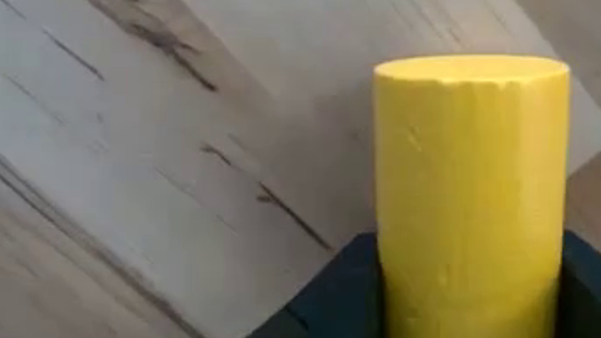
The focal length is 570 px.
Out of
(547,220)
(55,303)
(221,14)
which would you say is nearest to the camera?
(547,220)

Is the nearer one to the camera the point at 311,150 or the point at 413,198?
the point at 413,198

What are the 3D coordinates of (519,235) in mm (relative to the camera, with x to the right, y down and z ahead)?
(31, 9, 78)

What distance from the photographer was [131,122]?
11.2 cm

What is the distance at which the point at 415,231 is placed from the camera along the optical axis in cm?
8.3

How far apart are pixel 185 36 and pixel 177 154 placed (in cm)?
2.2

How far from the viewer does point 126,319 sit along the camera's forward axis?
0.12 m

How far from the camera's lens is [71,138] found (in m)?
0.12

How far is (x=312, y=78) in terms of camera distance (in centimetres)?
10.2

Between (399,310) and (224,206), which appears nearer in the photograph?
(399,310)

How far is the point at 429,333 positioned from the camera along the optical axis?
3.35 inches

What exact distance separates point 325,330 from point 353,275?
0.02 m

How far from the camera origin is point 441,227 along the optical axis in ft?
0.26

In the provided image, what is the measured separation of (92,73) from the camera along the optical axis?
11.0 cm

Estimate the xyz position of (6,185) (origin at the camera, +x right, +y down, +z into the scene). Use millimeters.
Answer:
(-55, 3, 120)

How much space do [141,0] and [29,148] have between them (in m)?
0.04

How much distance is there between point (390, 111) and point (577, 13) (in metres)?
0.04

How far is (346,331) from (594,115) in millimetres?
59

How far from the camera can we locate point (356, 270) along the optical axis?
0.289 ft

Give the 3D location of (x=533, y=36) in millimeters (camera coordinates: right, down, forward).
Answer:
(40, -23, 93)

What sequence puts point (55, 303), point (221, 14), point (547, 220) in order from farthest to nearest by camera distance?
point (55, 303), point (221, 14), point (547, 220)

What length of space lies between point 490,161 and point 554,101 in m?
0.01

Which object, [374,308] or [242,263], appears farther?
[242,263]
